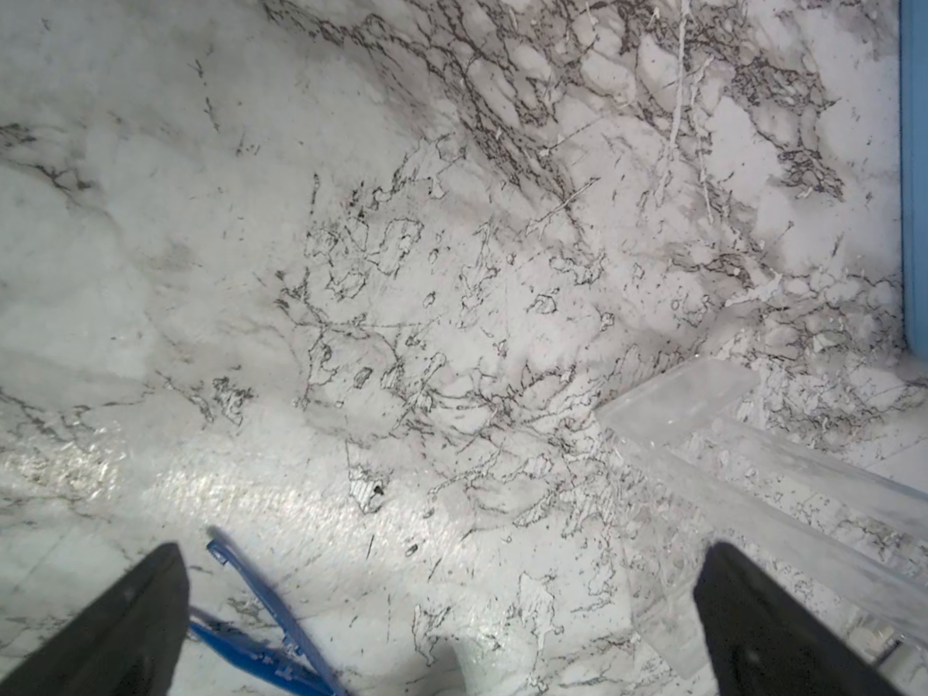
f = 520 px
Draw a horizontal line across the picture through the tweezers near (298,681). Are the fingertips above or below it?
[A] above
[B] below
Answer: A
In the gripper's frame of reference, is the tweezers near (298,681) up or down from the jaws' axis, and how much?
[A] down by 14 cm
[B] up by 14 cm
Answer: A
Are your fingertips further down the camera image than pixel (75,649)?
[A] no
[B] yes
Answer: A
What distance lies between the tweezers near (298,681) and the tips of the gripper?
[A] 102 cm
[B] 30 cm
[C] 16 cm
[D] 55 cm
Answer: C
